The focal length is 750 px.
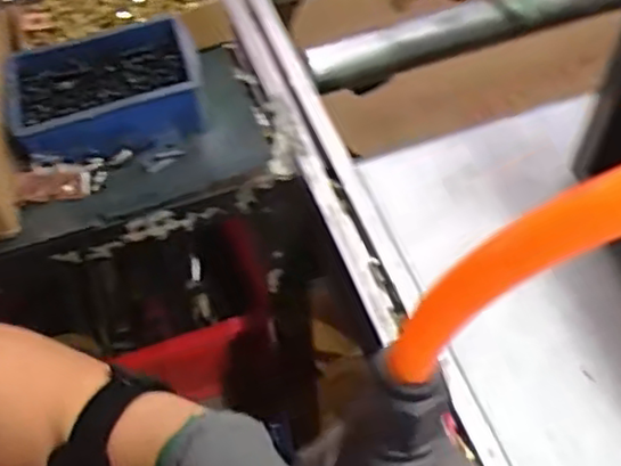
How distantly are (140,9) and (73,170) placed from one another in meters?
0.170

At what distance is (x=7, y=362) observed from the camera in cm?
34.8

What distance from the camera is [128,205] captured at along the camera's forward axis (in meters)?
0.542

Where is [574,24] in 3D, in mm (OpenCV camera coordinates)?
(271, -214, 770)

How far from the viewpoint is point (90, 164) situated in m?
0.559

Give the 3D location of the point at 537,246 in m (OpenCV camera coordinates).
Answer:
(0.031, 0.002, 0.104)

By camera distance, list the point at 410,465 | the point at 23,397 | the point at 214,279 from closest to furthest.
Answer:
the point at 410,465 < the point at 23,397 < the point at 214,279

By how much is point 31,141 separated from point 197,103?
0.403ft

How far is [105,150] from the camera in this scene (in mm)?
564

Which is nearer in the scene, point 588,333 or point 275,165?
point 588,333

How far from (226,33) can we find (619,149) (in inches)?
12.87

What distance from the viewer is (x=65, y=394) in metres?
0.351

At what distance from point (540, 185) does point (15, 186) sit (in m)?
0.385

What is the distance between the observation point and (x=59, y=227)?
536mm

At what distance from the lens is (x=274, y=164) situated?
55.3cm

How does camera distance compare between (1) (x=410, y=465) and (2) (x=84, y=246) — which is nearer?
(1) (x=410, y=465)

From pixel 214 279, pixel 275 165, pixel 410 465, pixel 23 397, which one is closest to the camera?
pixel 410 465

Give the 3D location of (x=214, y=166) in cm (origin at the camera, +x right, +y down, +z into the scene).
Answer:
(-7.1, -4.9, 55.7)

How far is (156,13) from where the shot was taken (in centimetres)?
62.2

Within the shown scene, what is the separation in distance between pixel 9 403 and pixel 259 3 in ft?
1.607

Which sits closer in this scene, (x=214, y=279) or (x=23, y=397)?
(x=23, y=397)

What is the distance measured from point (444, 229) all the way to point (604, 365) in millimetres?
143

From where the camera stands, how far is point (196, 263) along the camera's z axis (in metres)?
0.904
